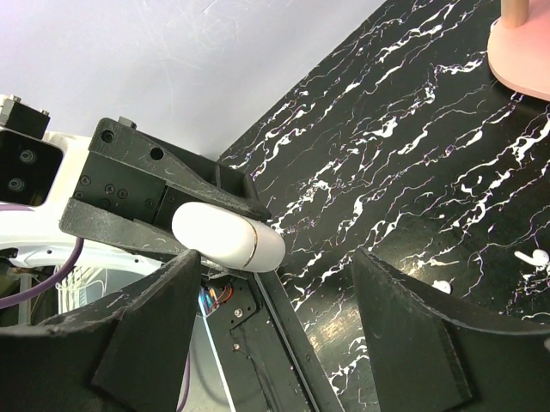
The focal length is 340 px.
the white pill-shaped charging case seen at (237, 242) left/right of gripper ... Left
